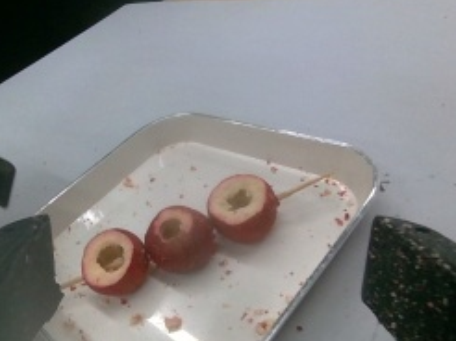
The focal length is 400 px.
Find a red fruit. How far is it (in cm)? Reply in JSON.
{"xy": [178, 234], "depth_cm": 17.3}
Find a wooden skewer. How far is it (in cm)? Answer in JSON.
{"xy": [310, 182], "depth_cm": 19.7}
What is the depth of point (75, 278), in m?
0.199
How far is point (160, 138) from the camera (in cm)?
26.4
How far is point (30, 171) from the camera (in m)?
0.306
